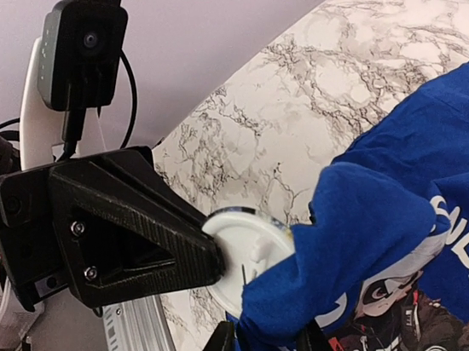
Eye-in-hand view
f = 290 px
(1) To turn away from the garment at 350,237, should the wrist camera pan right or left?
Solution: left
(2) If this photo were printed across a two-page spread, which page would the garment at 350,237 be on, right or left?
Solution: right
